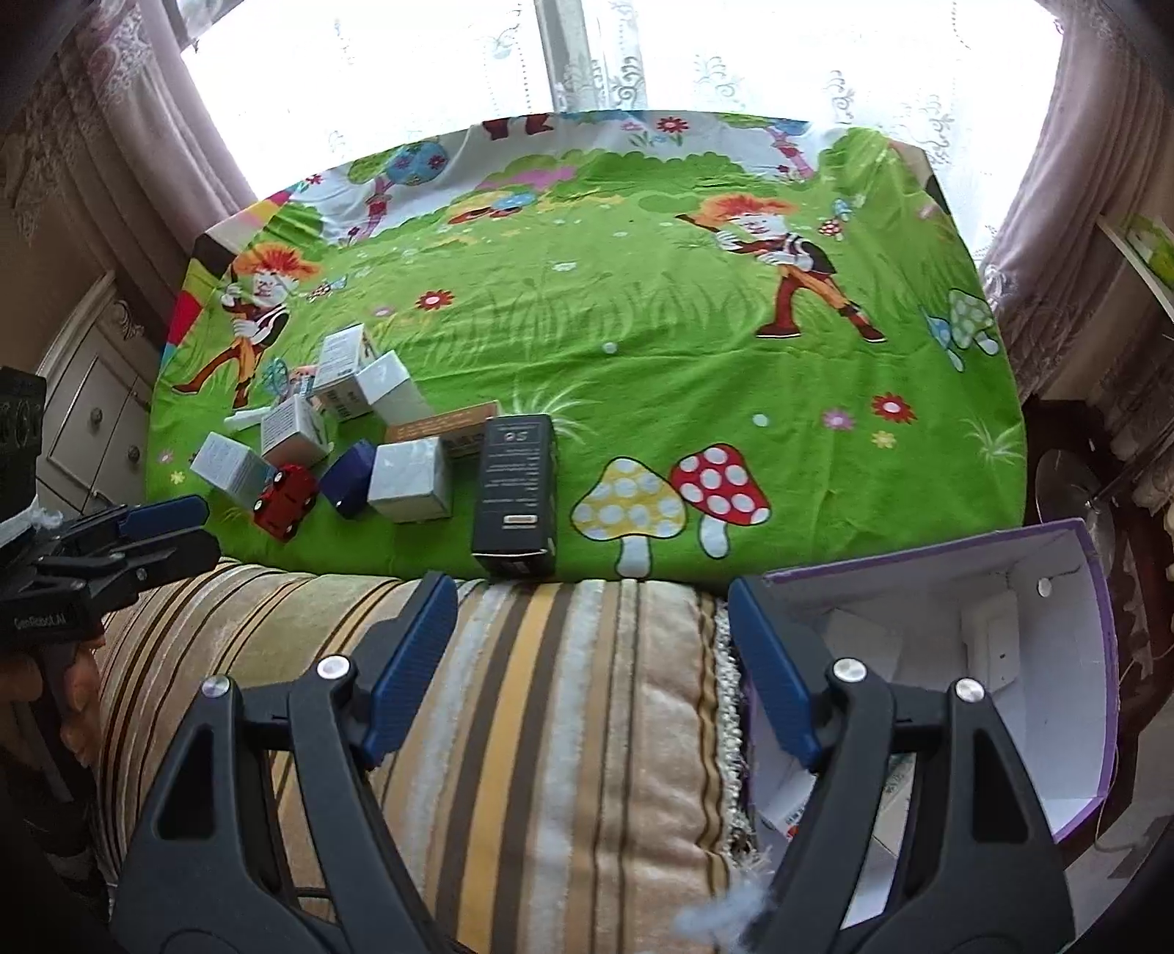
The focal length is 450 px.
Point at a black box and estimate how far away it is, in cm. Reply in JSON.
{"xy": [515, 525], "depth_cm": 22.1}
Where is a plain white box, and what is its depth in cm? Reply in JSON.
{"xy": [409, 478], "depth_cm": 25.0}
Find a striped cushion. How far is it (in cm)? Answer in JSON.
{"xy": [552, 793], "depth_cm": 12.0}
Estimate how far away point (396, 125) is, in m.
0.570
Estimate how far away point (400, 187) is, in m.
0.548
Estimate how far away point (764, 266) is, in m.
0.368
